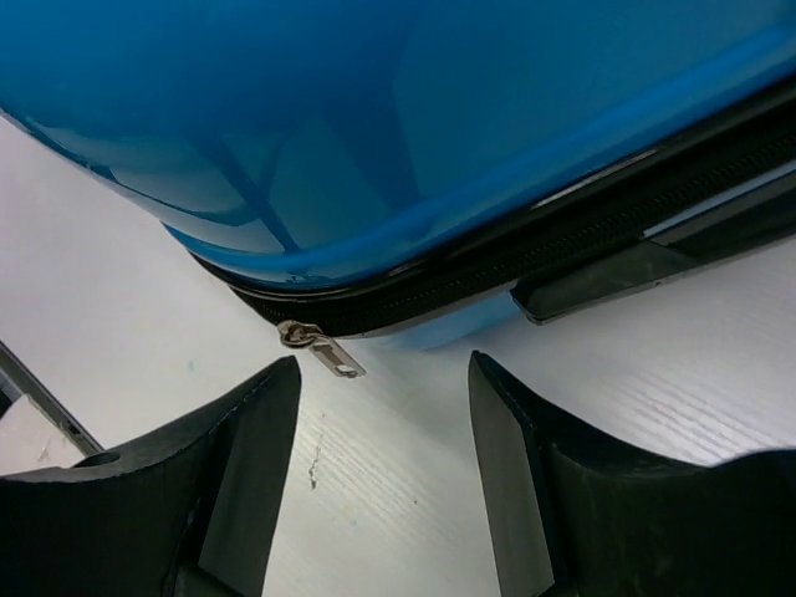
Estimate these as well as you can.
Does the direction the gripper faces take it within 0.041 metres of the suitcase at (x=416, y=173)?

nope

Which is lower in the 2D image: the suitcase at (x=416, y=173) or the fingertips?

the fingertips

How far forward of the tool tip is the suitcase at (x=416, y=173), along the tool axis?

approx. 0.4 inches

